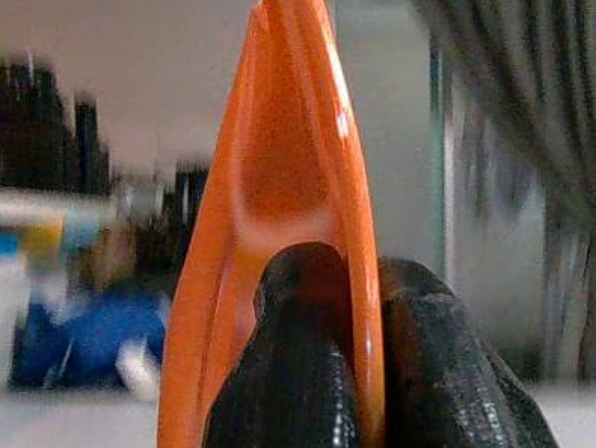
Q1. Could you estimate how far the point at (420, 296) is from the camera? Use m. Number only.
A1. 0.074

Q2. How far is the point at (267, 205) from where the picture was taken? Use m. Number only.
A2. 0.153

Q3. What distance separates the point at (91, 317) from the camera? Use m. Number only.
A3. 1.007

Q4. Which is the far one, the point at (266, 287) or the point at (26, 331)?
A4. point at (26, 331)

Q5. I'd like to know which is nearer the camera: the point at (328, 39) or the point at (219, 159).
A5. point at (328, 39)

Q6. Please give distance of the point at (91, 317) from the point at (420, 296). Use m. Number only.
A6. 1.008

